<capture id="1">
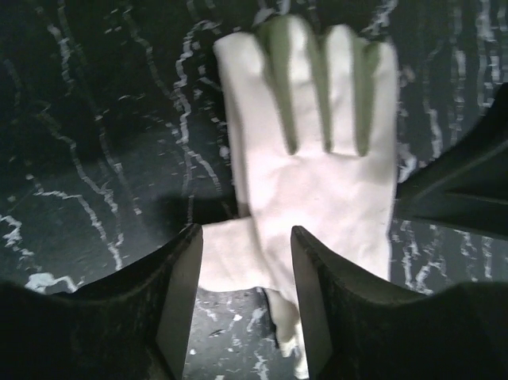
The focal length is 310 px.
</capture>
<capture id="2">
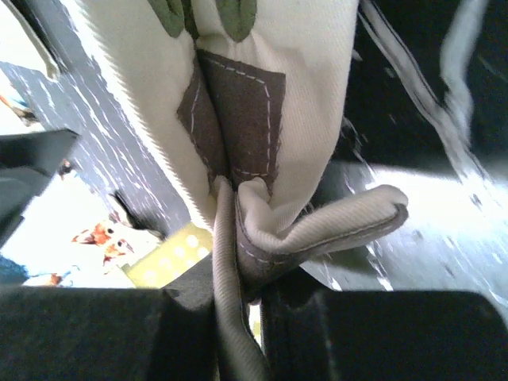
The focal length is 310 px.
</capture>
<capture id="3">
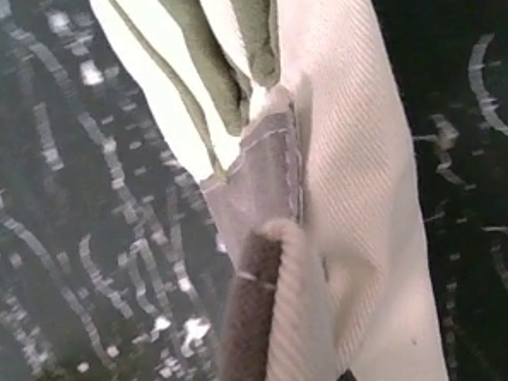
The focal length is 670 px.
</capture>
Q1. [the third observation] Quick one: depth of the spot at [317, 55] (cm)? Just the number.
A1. 14.6

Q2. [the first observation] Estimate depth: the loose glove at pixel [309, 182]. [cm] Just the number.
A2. 22.5

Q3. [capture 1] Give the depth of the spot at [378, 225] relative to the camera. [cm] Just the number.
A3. 26.5

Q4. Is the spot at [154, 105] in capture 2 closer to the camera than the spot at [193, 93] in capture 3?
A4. Yes.

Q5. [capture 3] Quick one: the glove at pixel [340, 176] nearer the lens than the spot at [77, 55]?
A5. Yes.

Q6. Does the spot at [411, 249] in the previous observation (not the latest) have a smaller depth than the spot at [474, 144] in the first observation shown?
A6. Yes.

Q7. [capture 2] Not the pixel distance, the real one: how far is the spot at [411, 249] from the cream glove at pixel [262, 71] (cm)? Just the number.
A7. 9.9

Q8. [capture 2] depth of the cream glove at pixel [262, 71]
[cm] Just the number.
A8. 10.1

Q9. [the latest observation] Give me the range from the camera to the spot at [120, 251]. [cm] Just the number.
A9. 29.4

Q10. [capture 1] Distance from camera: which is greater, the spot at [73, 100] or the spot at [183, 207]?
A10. spot at [183, 207]

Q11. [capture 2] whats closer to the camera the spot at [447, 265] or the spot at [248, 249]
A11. spot at [248, 249]

